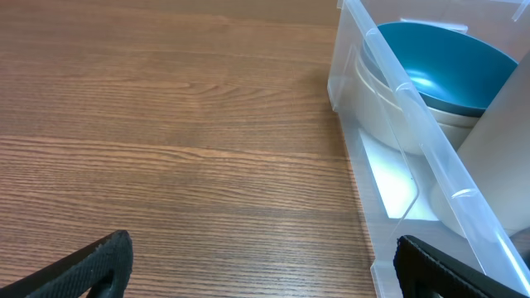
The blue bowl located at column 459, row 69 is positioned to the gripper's right.
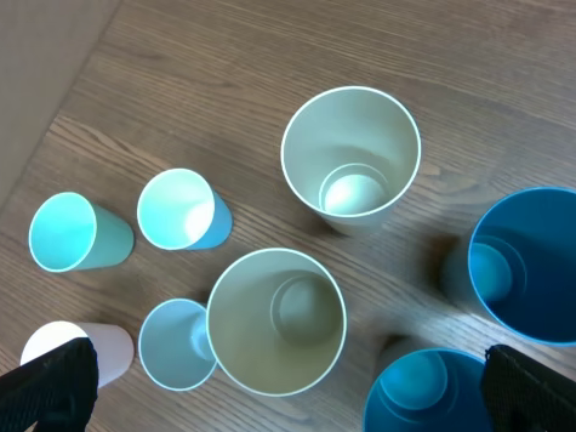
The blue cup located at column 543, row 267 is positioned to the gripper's right.
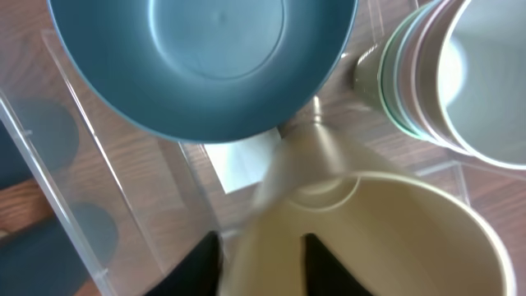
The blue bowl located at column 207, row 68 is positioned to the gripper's left.
